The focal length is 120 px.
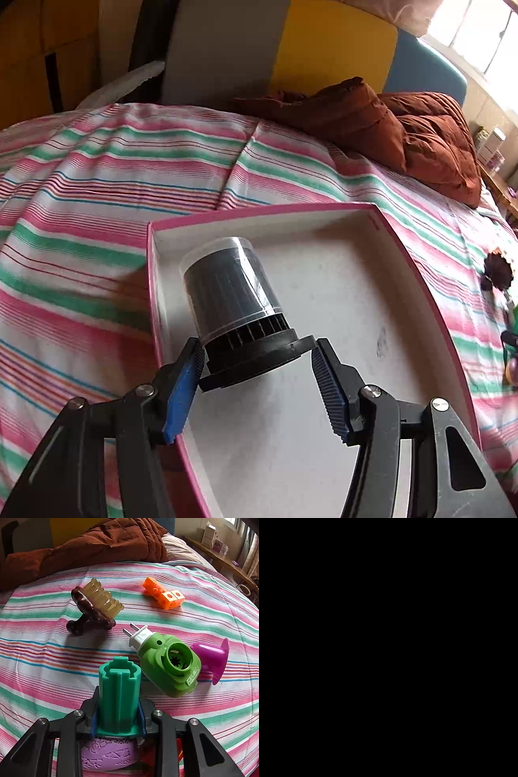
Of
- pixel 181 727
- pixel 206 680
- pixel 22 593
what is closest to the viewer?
pixel 181 727

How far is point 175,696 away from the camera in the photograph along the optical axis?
0.099 m

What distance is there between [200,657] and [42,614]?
0.756 ft

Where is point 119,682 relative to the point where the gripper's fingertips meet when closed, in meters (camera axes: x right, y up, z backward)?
(0.005, 0.024, 0.052)

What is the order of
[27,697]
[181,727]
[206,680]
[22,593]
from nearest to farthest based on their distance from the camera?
[181,727]
[27,697]
[206,680]
[22,593]

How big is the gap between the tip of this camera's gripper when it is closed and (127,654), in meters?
0.041

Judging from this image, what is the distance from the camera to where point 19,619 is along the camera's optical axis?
149mm

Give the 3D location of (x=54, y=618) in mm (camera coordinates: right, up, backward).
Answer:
(-110, 46, -153)

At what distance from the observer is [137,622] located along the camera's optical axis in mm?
158

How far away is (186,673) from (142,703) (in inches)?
1.71

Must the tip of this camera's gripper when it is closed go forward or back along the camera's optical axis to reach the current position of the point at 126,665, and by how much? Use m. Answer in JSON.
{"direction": "back", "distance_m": 0.036}

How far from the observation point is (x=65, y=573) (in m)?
0.211

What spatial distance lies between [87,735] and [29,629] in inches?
6.94

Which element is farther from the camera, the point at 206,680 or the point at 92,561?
the point at 92,561

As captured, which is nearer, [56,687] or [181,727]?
[181,727]

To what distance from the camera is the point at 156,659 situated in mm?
102

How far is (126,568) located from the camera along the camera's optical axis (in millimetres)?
222

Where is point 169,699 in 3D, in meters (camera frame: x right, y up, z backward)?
(0.045, -0.055, -0.118)

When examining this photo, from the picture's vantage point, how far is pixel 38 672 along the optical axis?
0.377ft

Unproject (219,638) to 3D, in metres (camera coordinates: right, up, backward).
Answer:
(0.148, 0.018, -0.161)

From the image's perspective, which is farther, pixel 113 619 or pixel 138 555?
pixel 138 555

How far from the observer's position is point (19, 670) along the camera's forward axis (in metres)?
0.112

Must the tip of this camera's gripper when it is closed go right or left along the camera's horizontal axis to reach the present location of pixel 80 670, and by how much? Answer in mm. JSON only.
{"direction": "left", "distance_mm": 42}

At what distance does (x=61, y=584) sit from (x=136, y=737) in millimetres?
267

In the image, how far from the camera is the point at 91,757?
0.211 feet

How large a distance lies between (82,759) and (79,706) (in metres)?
0.055

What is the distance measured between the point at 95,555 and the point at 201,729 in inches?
12.48
